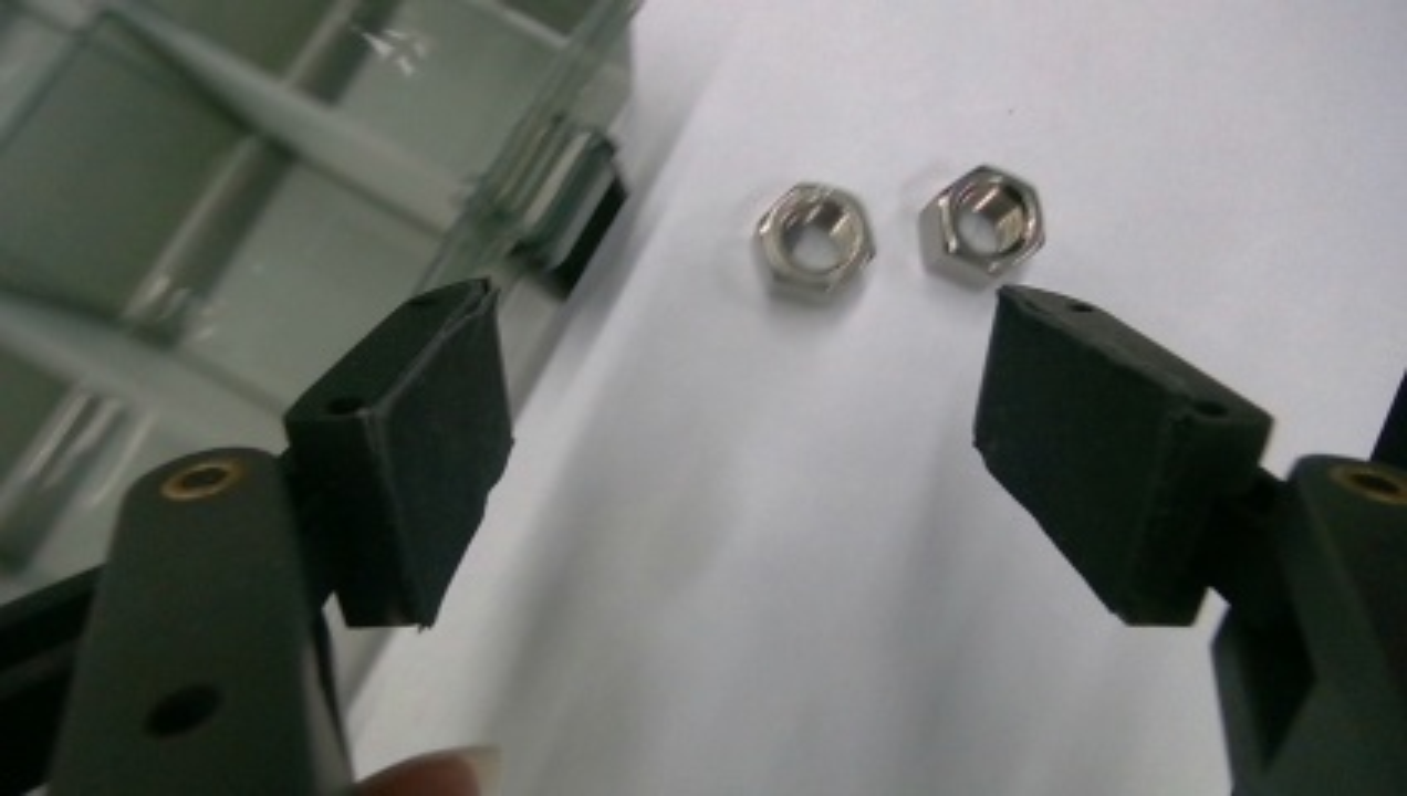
Planning a pinch grasp on the nut located at <814, 207>: how wide is it in centimetres? Roughly is fine.

2 cm

